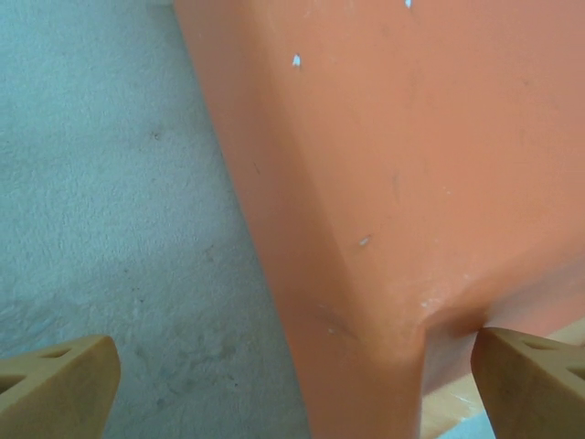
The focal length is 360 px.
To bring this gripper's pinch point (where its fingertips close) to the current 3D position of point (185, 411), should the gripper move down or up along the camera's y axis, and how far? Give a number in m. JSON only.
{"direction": "down", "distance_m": 0.027}

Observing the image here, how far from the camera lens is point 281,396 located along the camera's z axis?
0.390 ft

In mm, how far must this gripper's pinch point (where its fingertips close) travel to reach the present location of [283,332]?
30

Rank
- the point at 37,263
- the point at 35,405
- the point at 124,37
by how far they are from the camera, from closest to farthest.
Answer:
the point at 35,405 < the point at 37,263 < the point at 124,37

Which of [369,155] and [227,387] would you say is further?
[227,387]

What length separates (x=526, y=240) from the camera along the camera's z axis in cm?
7.7

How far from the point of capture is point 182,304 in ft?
0.386

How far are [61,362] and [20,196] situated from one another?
0.213 feet

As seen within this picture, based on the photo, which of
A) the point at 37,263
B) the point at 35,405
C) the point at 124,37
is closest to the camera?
the point at 35,405

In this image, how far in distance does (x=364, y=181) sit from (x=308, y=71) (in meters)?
0.026

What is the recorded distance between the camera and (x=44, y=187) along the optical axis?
0.115 m

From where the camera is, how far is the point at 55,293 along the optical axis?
0.110 metres

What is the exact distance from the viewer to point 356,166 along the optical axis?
7.3 cm

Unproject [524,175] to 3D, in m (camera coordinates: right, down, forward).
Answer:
(0.053, -0.009, 0.079)

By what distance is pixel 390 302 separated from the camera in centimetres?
7.1

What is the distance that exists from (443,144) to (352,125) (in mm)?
21

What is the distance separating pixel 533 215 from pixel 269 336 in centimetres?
8.6

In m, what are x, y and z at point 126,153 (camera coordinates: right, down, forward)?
(-0.057, -0.022, 0.124)

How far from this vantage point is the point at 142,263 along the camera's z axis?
0.385 ft

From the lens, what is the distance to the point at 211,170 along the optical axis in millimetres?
129

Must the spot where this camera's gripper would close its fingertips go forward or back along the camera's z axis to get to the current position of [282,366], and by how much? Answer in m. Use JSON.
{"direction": "forward", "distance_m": 0.027}

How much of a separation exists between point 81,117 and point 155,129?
25 mm

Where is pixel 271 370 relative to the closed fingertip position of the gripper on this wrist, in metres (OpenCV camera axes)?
(-0.007, 0.018, 0.026)

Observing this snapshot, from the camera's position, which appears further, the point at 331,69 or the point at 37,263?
the point at 37,263

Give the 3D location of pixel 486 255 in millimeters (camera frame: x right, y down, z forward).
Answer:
(42, 8, 75)
